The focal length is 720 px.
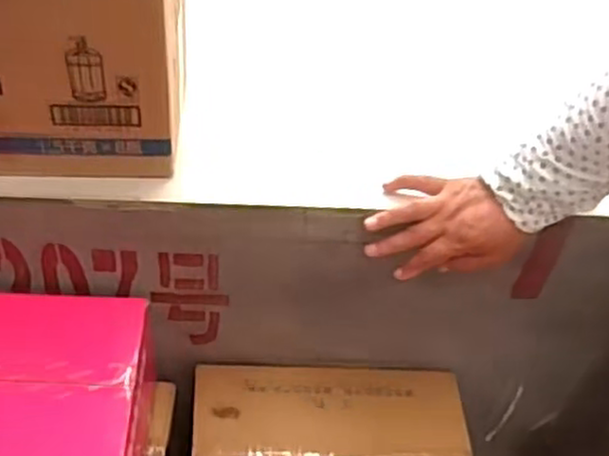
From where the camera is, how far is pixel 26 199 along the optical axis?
80.7 centimetres

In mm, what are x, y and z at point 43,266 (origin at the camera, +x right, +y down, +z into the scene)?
(-326, 47, 868)

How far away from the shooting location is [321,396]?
0.971m

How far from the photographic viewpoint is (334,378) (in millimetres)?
1022

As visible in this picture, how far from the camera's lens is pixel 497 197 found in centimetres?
80.0

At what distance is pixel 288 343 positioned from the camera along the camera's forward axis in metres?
1.044

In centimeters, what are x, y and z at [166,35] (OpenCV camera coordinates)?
(-13.8, -18.5, 72.5)

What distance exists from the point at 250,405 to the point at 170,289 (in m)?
0.193

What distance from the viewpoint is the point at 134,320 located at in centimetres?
85.5

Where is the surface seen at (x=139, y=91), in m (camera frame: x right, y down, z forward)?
(-0.172, -0.138, 0.753)

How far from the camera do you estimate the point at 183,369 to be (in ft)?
3.269

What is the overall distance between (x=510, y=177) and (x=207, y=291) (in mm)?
368

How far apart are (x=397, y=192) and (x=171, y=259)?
0.273 meters

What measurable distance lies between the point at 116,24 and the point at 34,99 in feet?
0.415

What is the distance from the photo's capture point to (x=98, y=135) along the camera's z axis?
2.574 feet

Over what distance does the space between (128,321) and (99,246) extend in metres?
0.096

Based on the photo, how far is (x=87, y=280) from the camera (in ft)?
2.920
